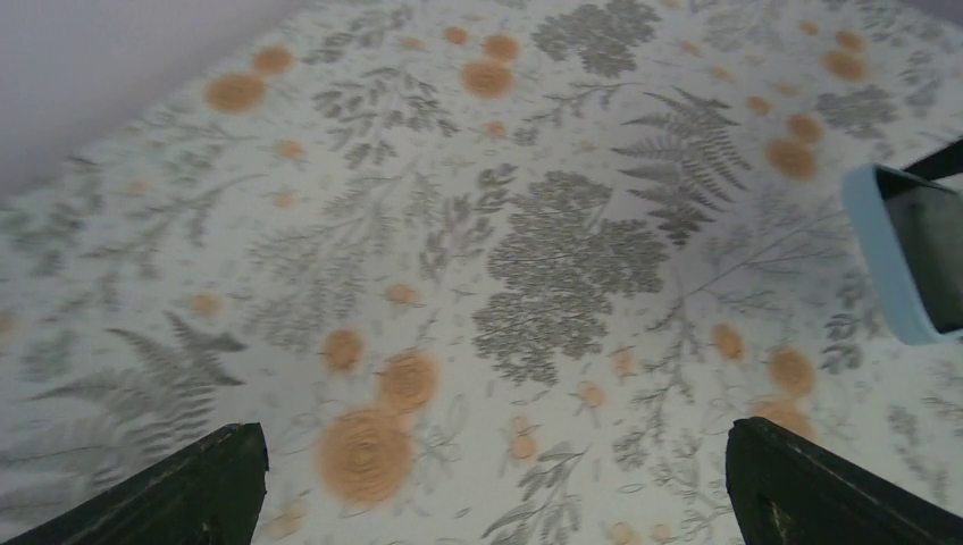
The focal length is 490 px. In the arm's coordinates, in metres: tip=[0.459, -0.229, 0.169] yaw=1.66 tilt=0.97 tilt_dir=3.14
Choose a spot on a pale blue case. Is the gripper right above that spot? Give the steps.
Pale blue case: at (907, 318)
Where the gripper would land: (451, 513)
Offset right in the image ≈ 0.181 m
Offset up in the image ≈ 0.065 m
Image right, in the arm's axes = (cos(yaw), sin(yaw)) = (cos(1.66), sin(1.66)) = (-0.089, 0.996)
Image up, in the arm's axes = (-sin(yaw), cos(yaw)) = (-0.996, -0.089)
Move = offset right * image right + offset up * image up = 0.181 * (-0.089, 0.996) + 0.065 * (-0.996, -0.089) = (-0.081, 0.174) m
Target = tip + move = (0.459, -0.229) + (-0.081, 0.174) = (0.378, -0.055) m
Distance to move = sqrt((-0.081)^2 + 0.174^2) = 0.192 m
Lined up (within 0.02 m)? 0.192 >= 0.02, so no
